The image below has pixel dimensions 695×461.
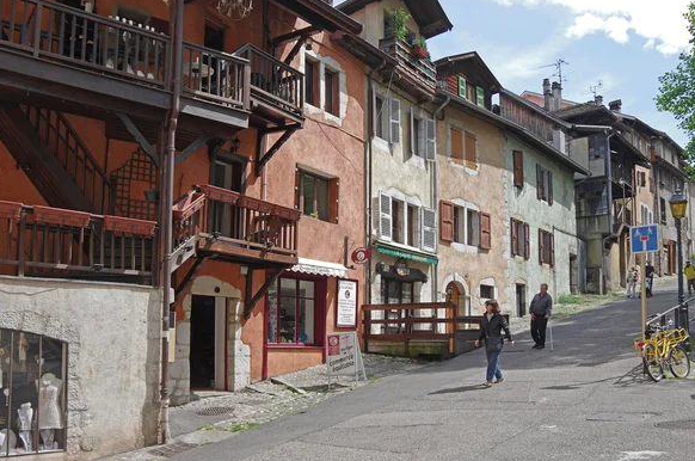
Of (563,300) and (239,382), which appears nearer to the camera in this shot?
(239,382)

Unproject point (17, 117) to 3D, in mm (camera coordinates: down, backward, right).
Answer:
(-1637, -11332, -4790)

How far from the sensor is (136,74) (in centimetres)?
1163

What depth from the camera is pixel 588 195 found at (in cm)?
3931

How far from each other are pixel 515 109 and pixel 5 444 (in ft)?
90.9

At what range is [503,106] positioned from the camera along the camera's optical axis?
32.4 metres

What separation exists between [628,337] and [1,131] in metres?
15.0

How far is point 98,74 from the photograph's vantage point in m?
11.2

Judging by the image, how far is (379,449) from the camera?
950cm

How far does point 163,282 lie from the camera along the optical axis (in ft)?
37.9

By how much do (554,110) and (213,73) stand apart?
35933 mm

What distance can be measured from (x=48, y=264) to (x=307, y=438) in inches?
163

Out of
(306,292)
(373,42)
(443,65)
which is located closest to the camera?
(306,292)

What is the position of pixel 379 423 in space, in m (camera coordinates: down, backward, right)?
(2.74, -11.06, 0.45)

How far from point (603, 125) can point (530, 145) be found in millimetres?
12273

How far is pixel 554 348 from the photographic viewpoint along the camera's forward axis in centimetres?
1848

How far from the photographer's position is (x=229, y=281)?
15.3 m

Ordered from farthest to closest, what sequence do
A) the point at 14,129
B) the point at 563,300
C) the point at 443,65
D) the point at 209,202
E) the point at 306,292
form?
the point at 563,300
the point at 443,65
the point at 306,292
the point at 209,202
the point at 14,129

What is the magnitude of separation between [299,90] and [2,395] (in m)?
9.79

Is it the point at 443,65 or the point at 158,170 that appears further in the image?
the point at 443,65

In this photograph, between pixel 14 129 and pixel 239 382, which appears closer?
pixel 14 129

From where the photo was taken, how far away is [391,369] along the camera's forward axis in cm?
1710

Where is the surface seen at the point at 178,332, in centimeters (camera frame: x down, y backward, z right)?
(184, -1408, -305)
